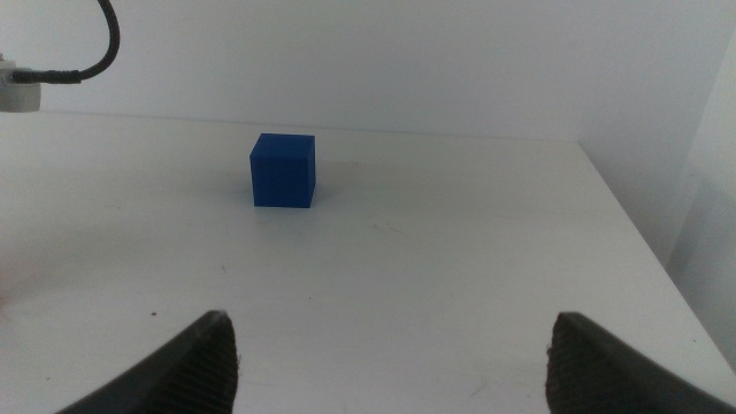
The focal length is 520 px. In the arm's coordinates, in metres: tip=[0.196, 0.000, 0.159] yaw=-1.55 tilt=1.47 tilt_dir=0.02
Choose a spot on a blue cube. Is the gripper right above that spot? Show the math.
Blue cube: pixel (282, 155)
Spot straight below the gripper: below the image
Gap right in the image ≈ -0.080 m
Gap up in the image ≈ 0.327 m
Image right, in the arm's axes = (cos(yaw), sin(yaw)) = (cos(-1.55), sin(-1.55)) = (0.021, -1.000)
Image up, in the arm's axes = (-sin(yaw), cos(yaw)) = (1.000, 0.021)
Move = gap right × image right + gap up × image up = -0.080 × (0.021, -1.000) + 0.327 × (1.000, 0.021) = (0.325, 0.087) m
New position = tip + move = (0.196, 0.000) + (0.325, 0.087) = (0.521, 0.087) m
Length of the move = √(0.325² + 0.087²) = 0.336 m
Lined up (within 0.02 m)? 0.336 ≥ 0.02, so no
